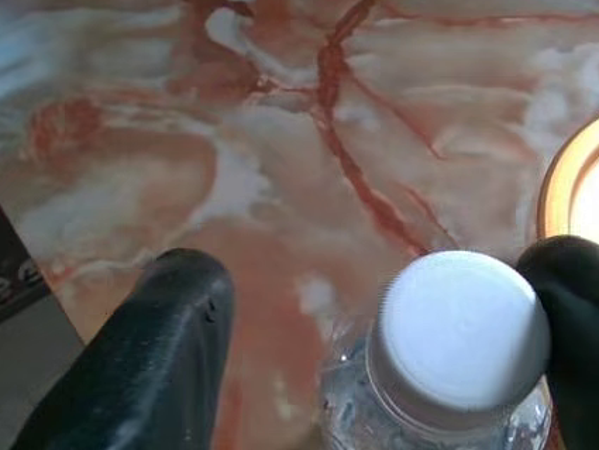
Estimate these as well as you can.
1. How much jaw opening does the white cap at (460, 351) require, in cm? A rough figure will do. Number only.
3
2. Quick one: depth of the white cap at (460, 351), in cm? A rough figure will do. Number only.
9
